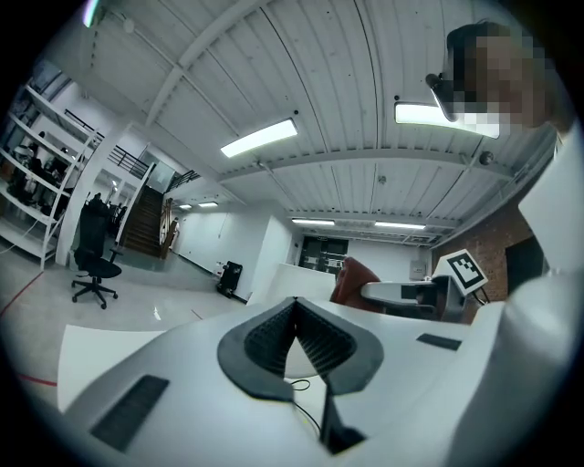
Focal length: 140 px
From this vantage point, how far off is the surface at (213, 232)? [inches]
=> 173.3 in
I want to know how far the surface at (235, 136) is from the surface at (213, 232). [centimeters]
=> 345.1 cm
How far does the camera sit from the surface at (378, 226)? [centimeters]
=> 386.8 cm
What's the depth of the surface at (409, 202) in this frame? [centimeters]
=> 241.6 cm
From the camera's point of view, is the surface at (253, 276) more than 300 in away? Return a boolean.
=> false
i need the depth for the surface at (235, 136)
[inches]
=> 76.5 in
